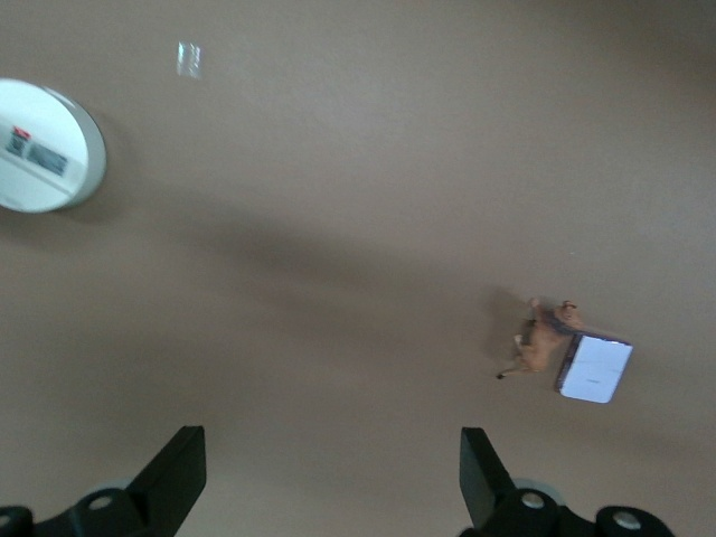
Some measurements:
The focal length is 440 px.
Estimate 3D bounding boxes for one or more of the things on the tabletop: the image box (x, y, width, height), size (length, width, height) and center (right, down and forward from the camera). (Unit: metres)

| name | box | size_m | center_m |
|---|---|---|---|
| brown dog figurine | [497, 299, 87, 80] | [0.119, 0.034, 0.068] | [0.209, 0.087, 0.503] |

